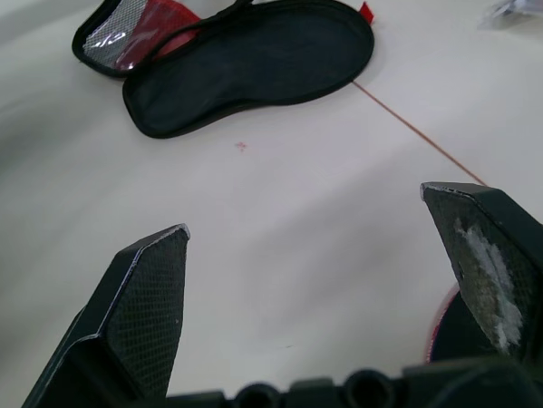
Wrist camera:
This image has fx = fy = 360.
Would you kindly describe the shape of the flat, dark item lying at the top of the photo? A long, rounded oval
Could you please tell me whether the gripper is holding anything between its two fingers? No, there is nothing held between the gripper's fingers.
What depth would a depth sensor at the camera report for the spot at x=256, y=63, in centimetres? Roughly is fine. Around 35 cm.
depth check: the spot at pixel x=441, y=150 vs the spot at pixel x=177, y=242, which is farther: The spot at pixel x=441, y=150.
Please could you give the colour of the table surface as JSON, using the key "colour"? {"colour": "white"}
